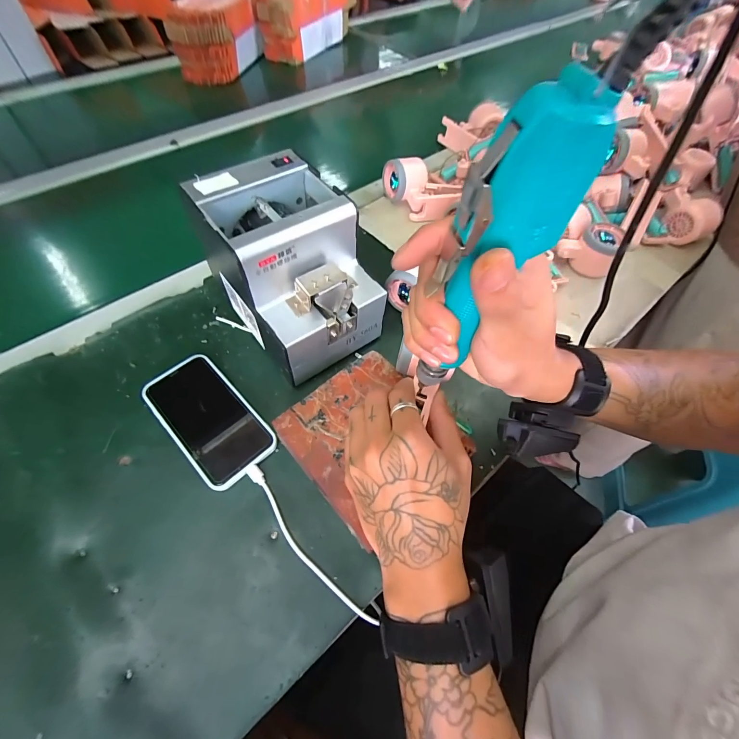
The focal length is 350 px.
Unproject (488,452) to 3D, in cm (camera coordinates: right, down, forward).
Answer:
(12.1, 8.5, 36.1)

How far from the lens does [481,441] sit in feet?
1.201

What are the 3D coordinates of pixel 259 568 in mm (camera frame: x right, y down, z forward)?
(-93, 168, 299)

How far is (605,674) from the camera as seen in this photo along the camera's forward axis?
0.234 m

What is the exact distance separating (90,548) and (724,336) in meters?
0.866

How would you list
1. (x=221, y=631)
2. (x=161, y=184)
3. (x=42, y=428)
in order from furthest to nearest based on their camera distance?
1. (x=161, y=184)
2. (x=42, y=428)
3. (x=221, y=631)

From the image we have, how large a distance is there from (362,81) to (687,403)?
34.42 inches

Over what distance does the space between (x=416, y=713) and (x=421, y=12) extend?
1.636 m

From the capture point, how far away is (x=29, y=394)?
1.160 ft

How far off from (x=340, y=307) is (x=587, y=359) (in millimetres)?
215

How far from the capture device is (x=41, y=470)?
323 mm

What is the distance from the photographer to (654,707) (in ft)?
0.649

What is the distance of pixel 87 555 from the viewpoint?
0.970 feet

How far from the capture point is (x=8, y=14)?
0.674 meters

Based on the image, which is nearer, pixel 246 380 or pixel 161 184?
pixel 246 380

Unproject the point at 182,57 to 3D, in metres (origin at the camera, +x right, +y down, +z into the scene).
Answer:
(-0.384, -0.642, 0.729)

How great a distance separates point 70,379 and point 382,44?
1.175 metres

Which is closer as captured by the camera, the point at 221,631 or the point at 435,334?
the point at 435,334

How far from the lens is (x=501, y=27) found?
1374 mm

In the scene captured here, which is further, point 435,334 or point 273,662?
point 273,662

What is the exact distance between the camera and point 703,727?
0.171 m

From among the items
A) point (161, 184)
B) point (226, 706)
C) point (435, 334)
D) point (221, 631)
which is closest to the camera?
point (435, 334)

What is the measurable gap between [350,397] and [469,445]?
12.0cm
